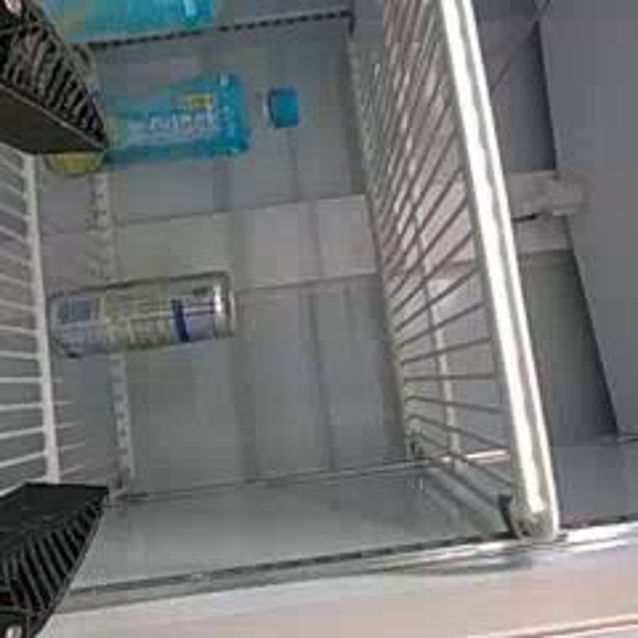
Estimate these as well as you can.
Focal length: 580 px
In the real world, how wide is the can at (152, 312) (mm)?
Around 49 millimetres across.

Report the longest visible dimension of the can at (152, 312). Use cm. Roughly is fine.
My estimate is 13 centimetres.

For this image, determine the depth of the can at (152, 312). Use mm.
The can at (152, 312) sits about 421 millimetres away.

